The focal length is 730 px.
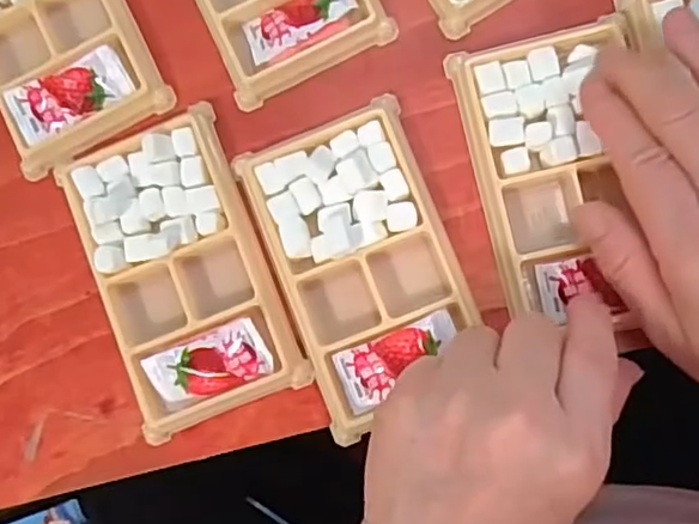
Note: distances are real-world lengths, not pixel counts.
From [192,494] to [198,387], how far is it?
0.808 feet

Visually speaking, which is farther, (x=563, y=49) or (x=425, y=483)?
(x=563, y=49)

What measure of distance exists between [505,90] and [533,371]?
0.13m

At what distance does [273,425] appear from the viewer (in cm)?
32.9

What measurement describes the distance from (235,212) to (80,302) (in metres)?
0.09

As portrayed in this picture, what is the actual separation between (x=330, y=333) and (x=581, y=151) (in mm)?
136

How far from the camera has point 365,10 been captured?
33.1 centimetres

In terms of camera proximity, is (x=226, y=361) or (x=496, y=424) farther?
(x=226, y=361)

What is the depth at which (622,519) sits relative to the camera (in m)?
0.34

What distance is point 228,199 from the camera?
330 mm

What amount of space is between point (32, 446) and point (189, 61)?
0.20 m

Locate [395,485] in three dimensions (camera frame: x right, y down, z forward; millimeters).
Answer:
(16, 79, 258)

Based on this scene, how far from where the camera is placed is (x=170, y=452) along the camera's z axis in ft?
1.09

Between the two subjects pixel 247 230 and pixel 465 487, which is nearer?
pixel 465 487

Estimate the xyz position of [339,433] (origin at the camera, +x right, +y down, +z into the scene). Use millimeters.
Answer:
(-4, 75, 319)

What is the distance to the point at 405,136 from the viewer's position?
331 mm

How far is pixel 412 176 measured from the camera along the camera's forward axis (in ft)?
1.06

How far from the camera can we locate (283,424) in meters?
0.33

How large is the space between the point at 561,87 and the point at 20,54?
0.26 m

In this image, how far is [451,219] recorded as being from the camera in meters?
0.33

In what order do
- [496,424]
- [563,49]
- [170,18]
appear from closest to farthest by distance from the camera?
[496,424] < [563,49] < [170,18]

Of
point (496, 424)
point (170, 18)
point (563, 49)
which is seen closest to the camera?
point (496, 424)

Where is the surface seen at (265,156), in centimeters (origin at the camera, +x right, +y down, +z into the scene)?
(-3.8, -4.8, 33.3)
